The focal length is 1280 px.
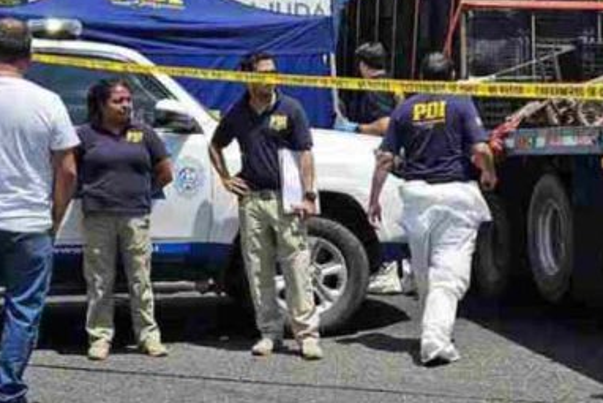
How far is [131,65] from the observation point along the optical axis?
25.3ft

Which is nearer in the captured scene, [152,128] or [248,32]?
[152,128]

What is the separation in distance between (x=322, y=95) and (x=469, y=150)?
7362 mm

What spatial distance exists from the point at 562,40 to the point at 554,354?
3924 millimetres

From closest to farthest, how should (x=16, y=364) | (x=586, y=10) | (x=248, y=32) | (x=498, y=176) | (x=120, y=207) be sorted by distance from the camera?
(x=16, y=364) < (x=120, y=207) < (x=498, y=176) < (x=586, y=10) < (x=248, y=32)

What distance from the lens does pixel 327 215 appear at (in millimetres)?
7999

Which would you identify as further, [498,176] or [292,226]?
[498,176]

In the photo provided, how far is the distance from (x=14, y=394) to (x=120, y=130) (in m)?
1.92

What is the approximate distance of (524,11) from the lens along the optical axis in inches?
413

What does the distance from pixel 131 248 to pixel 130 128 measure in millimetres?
675

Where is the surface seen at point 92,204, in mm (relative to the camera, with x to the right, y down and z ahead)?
(-1159, 16, 7128)

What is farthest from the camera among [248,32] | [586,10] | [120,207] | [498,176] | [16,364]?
[248,32]

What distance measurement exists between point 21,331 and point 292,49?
8.31 meters

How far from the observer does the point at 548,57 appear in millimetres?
10436

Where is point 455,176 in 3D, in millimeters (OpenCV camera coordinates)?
(875, -143, 7246)

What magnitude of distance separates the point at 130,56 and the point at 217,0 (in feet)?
21.8

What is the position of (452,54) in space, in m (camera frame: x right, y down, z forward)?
(1.24, -1.20, 10.42)

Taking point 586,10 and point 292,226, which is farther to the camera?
point 586,10

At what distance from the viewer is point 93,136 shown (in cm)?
718

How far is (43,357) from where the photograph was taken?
7337 millimetres

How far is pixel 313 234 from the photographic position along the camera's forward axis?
7.79m

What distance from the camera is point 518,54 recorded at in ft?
34.5

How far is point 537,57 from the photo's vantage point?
10.5m
